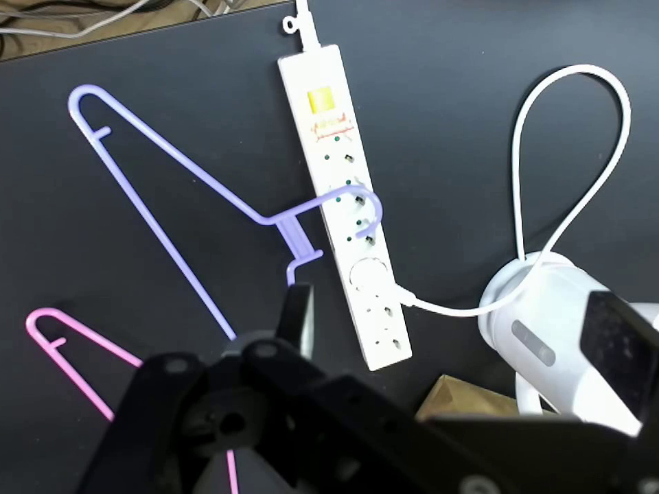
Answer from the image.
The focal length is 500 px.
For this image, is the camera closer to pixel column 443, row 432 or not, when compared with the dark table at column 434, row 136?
Yes
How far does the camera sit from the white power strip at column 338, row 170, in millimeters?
468 mm
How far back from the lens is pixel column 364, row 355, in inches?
21.3 in
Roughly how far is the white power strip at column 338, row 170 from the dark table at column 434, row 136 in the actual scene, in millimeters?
109 mm
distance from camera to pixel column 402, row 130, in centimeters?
49.1 cm
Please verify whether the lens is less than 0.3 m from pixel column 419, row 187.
No
